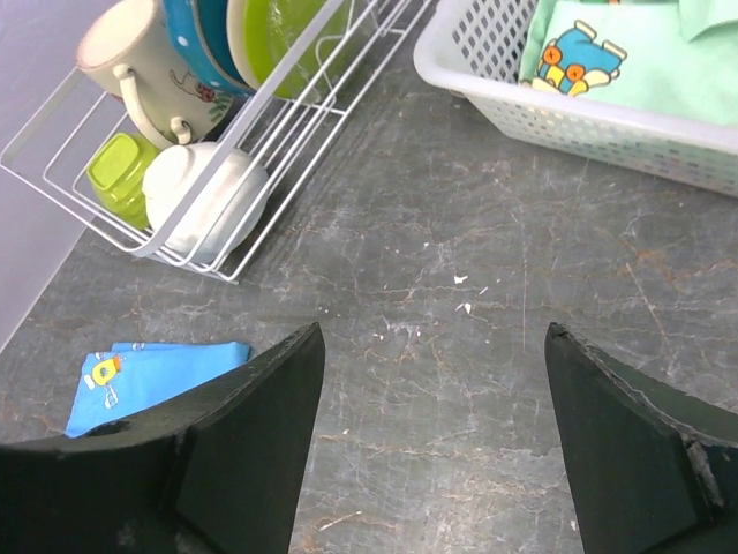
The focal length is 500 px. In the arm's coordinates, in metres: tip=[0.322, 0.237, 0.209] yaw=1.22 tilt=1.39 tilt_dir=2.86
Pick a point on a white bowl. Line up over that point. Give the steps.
White bowl: at (178, 164)
Where the gripper would land: (546, 445)
Gap right in the picture ≈ -0.274 m
Gap up in the picture ≈ 0.230 m
Picture right, in the arm's axes = (cos(yaw), sin(yaw)) = (cos(1.22), sin(1.22)) = (0.344, 0.939)
Picture up, in the arm's axes = (-sin(yaw), cos(yaw)) = (-0.939, 0.344)
Move = gap right × picture right + gap up × picture up = -0.274 × (0.344, 0.939) + 0.230 × (-0.939, 0.344) = (-0.310, -0.178) m
New position = tip + move = (0.322, 0.237) + (-0.310, -0.178) = (0.012, 0.059) m
Distance to move = √((-0.310)² + (-0.178)²) = 0.357 m
Lined up to begin with (within 0.02 m)? 0.357 ≥ 0.02, so no
